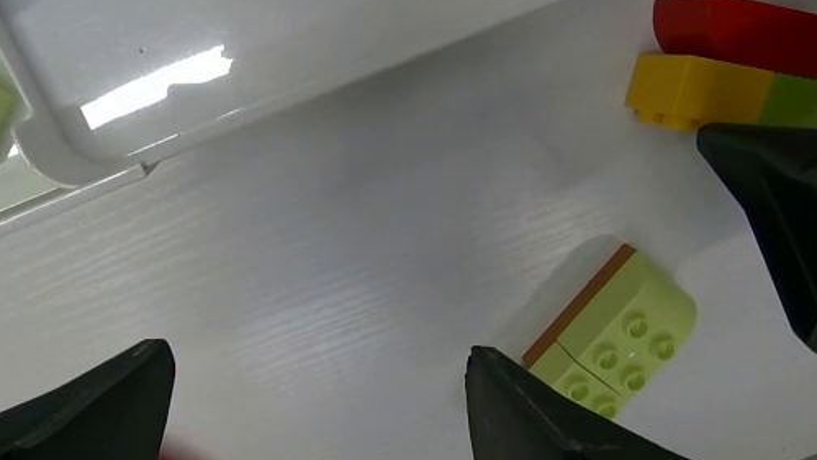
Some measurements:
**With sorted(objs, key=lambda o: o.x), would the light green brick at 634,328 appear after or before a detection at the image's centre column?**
after

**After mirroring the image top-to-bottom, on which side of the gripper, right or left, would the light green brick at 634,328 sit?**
right

